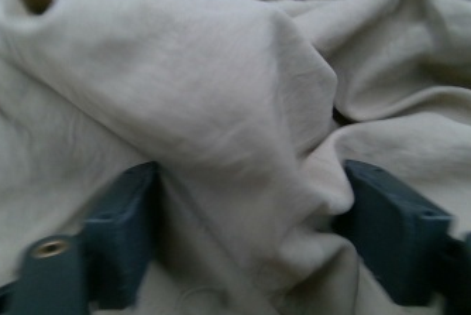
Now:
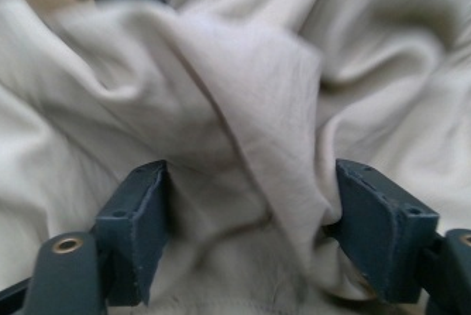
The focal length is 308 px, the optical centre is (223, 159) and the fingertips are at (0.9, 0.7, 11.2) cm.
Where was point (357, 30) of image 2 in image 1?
[393, 75]
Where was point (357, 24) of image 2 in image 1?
[395, 70]
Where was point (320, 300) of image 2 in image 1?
out of view
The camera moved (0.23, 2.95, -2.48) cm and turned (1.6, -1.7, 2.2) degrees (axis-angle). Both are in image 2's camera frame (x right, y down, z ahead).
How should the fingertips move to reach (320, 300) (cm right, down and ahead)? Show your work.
Match in image 1: out of view, so can't triangulate
Depth by eye ≈ 10.4 cm
Right of the camera = (x - centre x) · depth / focal length = (320 - 223) · 10.4 / 308 = 3.3 cm
Down from the camera = (y - centre y) · depth / focal length = (300 - 159) · 10.4 / 308 = 4.8 cm
Offset = (right, down, depth) - fingertips = (3.3, 4.8, 10.4) - (0.9, 0.7, 11.2) = (2.4, 4.1, -0.8) cm
Between the fingers? no
